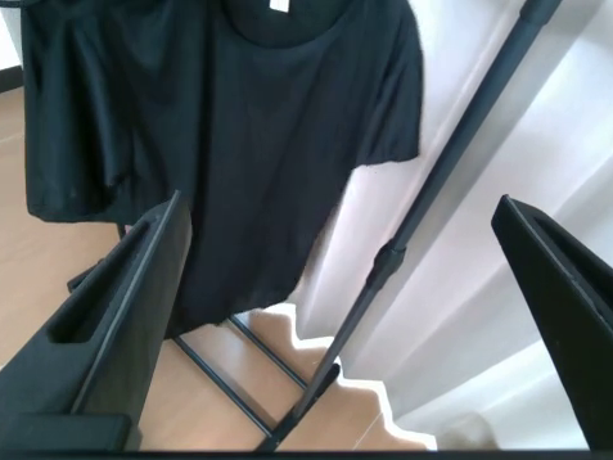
(1) Where along the depth axis is the spot at column 527, row 416, counting from the camera?
(1) 0.427 metres
(2) 0.812 metres
(3) 1.547 metres
Solution: (2)
(2) What's the depth to the spot at column 342, row 441?
(1) 1.150 metres
(2) 0.605 metres
Solution: (1)
(3) How far is the spot at column 386, row 84 from me, looking through this camera?
(1) 0.321 metres
(2) 0.540 metres
Solution: (2)
